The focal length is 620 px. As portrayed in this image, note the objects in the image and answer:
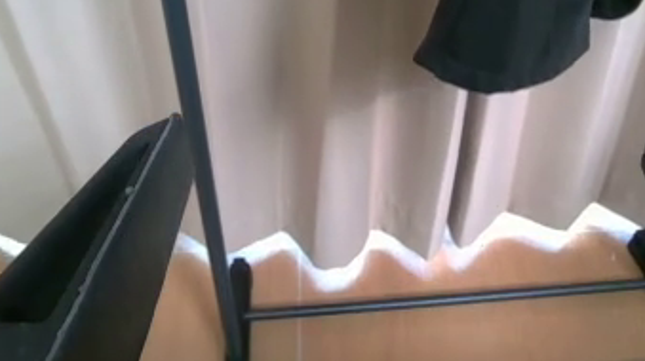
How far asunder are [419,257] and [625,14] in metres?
0.587

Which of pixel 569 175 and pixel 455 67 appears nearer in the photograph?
pixel 455 67

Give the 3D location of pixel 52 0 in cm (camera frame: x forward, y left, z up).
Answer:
(85.0, 35.7, 23.9)

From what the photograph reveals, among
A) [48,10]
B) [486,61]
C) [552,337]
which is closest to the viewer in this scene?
[486,61]

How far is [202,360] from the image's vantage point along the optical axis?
104.8cm

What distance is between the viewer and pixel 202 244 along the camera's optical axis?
3.983 feet

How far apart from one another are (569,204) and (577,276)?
0.138 m

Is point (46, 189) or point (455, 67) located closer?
point (455, 67)

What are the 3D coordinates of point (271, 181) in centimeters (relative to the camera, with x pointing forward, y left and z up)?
(111.6, 8.9, -0.1)

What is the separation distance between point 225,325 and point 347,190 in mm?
293

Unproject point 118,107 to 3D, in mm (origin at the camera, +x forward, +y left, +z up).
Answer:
(1002, 316, 115)

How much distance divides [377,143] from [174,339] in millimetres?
476

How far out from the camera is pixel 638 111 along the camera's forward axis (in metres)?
1.050

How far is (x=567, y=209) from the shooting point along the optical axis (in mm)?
1140

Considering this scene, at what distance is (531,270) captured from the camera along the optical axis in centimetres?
115.4

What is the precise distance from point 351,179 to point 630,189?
0.548m

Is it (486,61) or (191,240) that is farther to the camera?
(191,240)

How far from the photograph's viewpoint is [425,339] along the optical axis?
105.4cm

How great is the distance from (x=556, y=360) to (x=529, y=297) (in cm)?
12.7

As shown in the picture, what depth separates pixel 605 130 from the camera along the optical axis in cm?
104.2

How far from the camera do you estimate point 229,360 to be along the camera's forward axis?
100.1 centimetres

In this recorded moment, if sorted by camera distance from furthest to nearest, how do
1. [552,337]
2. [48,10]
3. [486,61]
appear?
[552,337]
[48,10]
[486,61]

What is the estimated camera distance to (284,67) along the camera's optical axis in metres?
0.946
